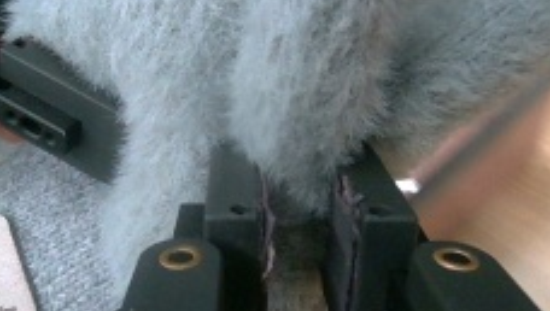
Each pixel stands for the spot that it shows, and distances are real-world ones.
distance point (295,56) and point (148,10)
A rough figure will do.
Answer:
Approximately 33 millimetres.
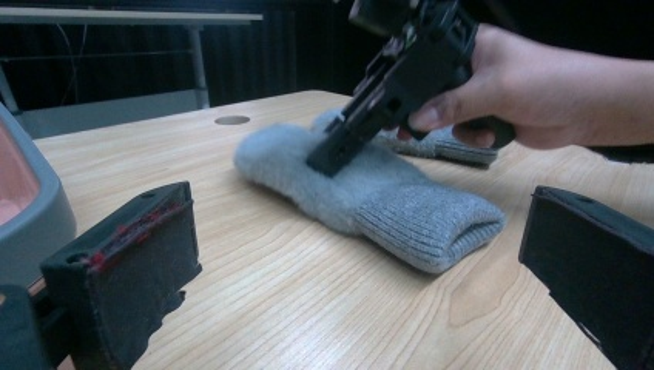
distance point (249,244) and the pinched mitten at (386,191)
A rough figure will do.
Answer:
Approximately 98 millimetres.
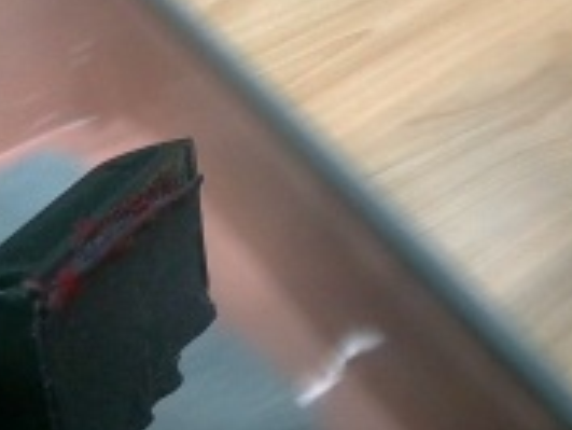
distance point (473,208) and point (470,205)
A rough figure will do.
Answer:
Approximately 2 millimetres.
